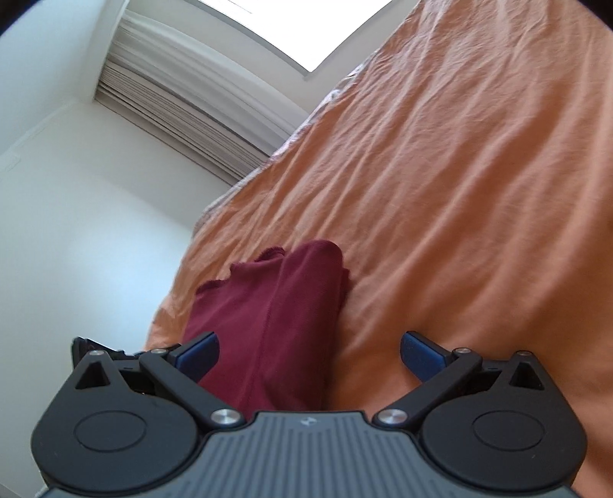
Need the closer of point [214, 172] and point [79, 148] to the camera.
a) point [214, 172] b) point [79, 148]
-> b
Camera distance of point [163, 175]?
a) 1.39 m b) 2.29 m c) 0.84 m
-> b
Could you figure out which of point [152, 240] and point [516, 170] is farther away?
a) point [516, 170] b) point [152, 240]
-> b
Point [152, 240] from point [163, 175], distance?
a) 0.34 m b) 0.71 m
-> b
